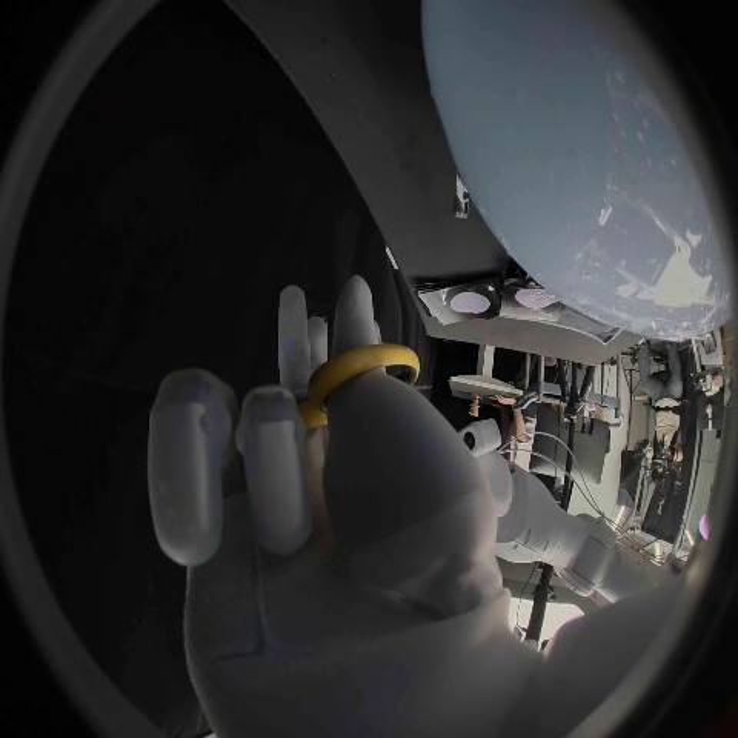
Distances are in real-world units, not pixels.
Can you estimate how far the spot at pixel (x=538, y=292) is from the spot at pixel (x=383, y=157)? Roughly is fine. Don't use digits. Three hundred nineteen millimetres
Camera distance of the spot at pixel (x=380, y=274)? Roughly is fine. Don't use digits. One thousand ten millimetres
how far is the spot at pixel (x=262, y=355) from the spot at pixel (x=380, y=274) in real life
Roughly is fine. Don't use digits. Seven hundred fourteen millimetres
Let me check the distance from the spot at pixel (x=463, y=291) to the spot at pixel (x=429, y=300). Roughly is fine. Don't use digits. Seventy-seven millimetres
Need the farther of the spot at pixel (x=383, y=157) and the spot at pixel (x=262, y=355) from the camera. The spot at pixel (x=262, y=355)
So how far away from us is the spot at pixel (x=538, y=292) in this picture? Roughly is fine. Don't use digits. Two hundred eighty-four millimetres
